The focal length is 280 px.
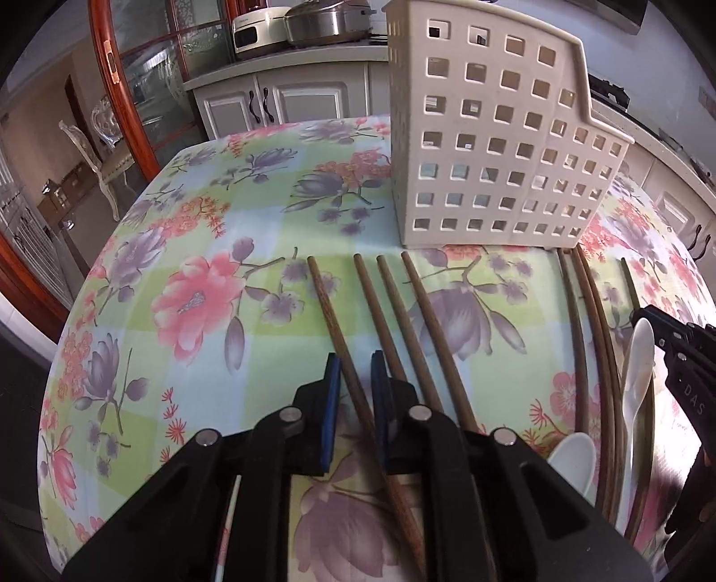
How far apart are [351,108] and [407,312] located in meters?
0.703

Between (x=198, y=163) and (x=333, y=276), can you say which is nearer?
(x=333, y=276)

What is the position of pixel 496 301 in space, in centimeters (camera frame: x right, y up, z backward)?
(8.3, -0.4, -15.0)

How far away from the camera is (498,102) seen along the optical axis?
3.53 inches

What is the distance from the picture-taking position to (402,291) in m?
0.157

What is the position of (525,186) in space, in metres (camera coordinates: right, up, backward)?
(0.094, 0.061, -0.126)

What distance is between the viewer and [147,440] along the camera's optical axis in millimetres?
108

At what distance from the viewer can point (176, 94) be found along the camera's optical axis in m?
0.800

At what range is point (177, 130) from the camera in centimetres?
91.6

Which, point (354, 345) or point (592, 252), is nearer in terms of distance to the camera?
point (354, 345)

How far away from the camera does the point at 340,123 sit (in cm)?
31.9

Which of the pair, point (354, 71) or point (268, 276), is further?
point (354, 71)

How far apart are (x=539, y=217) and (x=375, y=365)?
0.137m

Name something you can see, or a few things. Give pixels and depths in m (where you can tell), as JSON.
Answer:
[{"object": "red-framed glass door", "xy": [135, 90]}, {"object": "flower-patterned tablecloth", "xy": [202, 292], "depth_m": 0.166}, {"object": "spoon", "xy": [640, 359]}, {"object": "white perforated basket", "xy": [493, 148], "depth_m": 0.113}]

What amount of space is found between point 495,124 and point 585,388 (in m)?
0.149

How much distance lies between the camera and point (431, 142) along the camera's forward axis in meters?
0.114

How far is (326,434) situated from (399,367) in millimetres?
65

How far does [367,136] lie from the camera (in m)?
0.286
